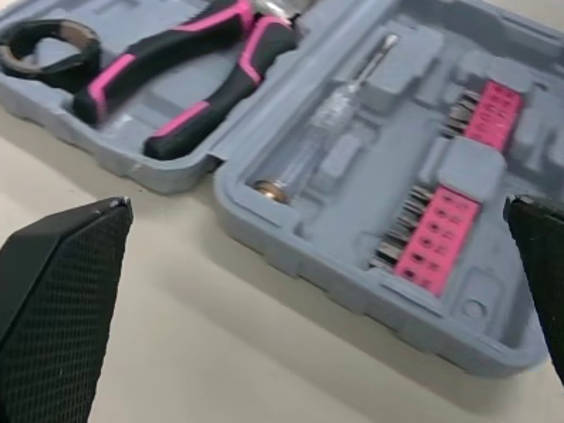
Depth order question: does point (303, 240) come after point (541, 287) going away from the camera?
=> Yes
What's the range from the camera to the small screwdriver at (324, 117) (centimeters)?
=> 22.2 centimeters
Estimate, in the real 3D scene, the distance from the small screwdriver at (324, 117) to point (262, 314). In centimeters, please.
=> 8.6 centimeters
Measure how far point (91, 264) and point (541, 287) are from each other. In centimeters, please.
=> 7.1 centimeters
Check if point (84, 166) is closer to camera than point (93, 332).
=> No
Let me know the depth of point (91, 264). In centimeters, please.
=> 8.4 centimeters
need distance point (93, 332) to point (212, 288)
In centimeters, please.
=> 9.6 centimeters
